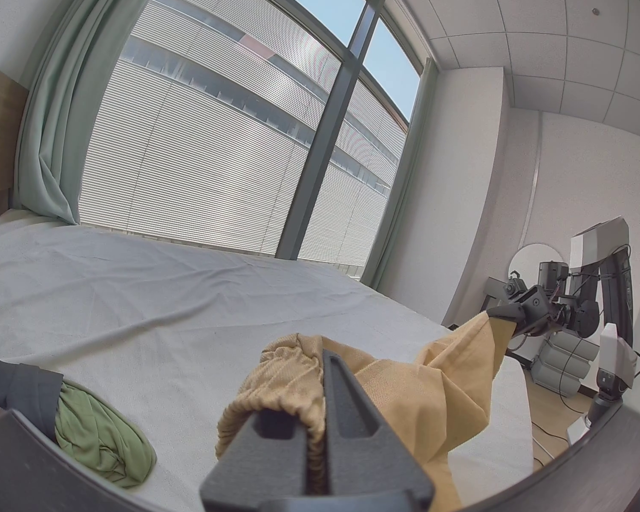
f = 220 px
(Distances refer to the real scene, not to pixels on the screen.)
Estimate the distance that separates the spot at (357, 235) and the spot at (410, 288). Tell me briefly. Approximately 2.4 feet.
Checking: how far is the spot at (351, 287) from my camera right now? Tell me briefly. Estimated at 4.4 feet.
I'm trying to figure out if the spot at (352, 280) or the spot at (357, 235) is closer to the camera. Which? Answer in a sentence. The spot at (352, 280) is closer.
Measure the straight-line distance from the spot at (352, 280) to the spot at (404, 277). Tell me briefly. Roughly 2.7 feet in a straight line.
